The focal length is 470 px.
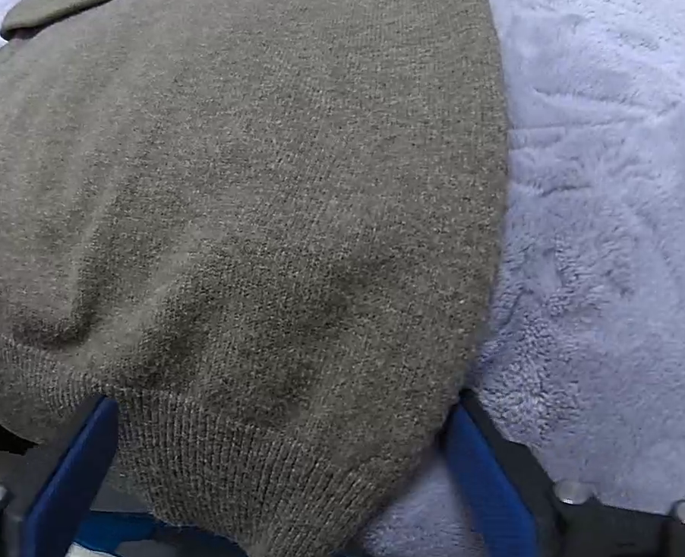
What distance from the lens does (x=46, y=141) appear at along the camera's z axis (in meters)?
0.171

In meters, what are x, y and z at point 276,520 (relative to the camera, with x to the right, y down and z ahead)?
(-0.015, 0.061, 0.106)

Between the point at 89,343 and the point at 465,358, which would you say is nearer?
the point at 465,358

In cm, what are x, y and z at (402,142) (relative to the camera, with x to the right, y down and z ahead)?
(1.7, -3.7, 12.3)

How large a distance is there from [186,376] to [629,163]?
126mm

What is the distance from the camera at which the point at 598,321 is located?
92mm

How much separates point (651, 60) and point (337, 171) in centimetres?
10.6

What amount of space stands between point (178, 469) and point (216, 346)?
0.038 m

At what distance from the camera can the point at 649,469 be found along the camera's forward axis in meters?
0.077

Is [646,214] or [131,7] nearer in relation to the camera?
[646,214]

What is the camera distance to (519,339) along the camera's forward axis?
9.7 centimetres

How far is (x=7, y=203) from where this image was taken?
0.522 feet

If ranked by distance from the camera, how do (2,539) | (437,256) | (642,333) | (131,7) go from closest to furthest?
(2,539), (642,333), (437,256), (131,7)

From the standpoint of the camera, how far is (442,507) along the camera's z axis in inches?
3.74

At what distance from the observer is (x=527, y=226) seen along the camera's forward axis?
105 mm

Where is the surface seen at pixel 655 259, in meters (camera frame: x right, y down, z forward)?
(0.073, -0.004, 0.090)

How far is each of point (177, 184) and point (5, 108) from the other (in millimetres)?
171

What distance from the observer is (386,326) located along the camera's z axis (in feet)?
0.350

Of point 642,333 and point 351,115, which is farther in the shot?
point 351,115

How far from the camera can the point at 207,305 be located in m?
0.117

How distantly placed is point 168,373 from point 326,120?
3.36 inches

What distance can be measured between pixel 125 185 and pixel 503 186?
4.61 inches

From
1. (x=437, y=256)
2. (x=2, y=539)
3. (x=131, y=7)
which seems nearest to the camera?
(x=2, y=539)
